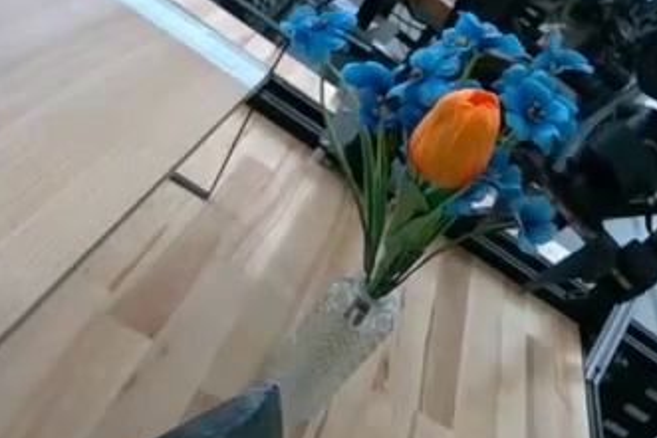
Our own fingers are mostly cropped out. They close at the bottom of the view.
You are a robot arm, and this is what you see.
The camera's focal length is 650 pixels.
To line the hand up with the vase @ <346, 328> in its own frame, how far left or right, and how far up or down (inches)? It's 2.6in to the left and 4.2in down.
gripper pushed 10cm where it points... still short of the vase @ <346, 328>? Yes.
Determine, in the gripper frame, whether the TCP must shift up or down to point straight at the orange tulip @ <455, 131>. It's up.
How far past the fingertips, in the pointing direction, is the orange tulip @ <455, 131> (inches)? 7.3in ahead.
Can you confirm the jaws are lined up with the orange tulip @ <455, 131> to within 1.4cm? No.
